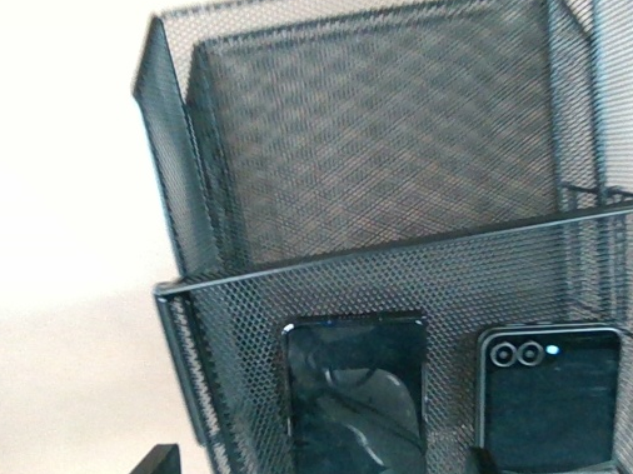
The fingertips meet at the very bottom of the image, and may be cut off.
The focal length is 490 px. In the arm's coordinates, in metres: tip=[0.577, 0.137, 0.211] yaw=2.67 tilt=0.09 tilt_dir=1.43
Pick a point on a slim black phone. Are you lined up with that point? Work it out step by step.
Slim black phone: pixel (354, 368)
Where the gripper would land: (331, 371)
Gap right in the picture ≈ 0.012 m
Gap up in the picture ≈ 0.001 m
Picture right, in the arm's axes = (cos(yaw), sin(yaw)) = (cos(2.67), sin(2.67)) = (-0.891, 0.454)
Picture up, in the arm's axes = (-sin(yaw), cos(yaw)) = (-0.454, -0.891)
Move = gap right × picture right + gap up × picture up = 0.012 × (-0.891, 0.454) + 0.001 × (-0.454, -0.891) = (-0.011, 0.005) m
Target = tip + move = (0.577, 0.137) + (-0.011, 0.005) = (0.566, 0.142) m
Length of the move = √((-0.011)² + 0.005²) = 0.012 m
Lined up (within 0.02 m)? 0.012 < 0.02, so yes
